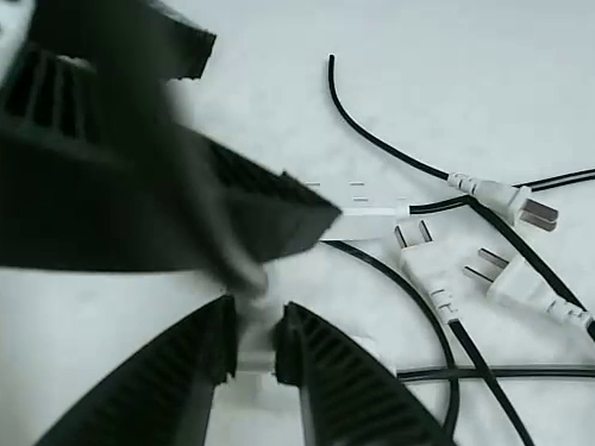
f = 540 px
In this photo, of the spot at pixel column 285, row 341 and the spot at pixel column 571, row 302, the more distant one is the spot at pixel column 571, row 302.
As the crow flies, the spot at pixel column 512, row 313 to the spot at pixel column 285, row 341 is 165 millimetres.
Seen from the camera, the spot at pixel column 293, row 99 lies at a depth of 344 millimetres.
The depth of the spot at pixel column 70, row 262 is 75 millimetres.
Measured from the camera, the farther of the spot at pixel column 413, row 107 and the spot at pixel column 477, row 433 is the spot at pixel column 413, row 107.
